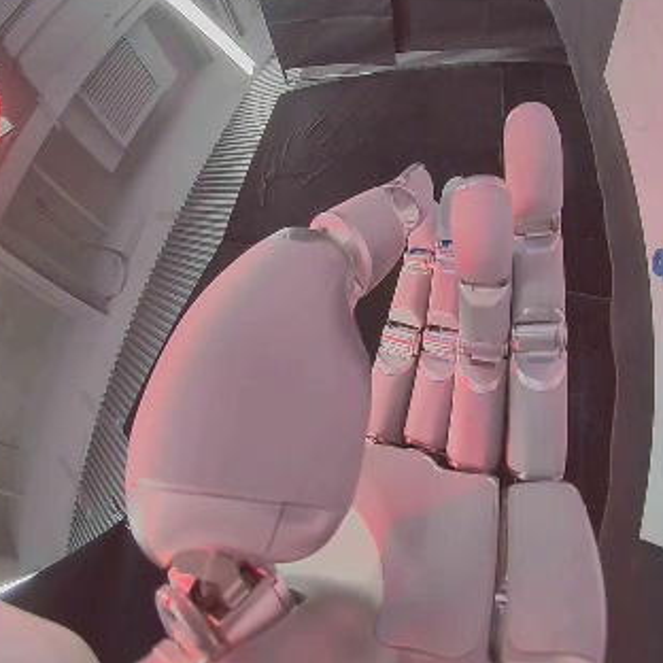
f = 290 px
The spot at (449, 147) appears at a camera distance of 0.89 m.
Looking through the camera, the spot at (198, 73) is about 1.89 m away.
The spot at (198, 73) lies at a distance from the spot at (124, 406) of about 2.12 m.
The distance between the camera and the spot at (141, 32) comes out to 1.37 m.
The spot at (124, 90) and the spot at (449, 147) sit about 2.15 m from each other.
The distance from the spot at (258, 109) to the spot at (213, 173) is 0.41 m.
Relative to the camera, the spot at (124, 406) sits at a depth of 1.30 m.
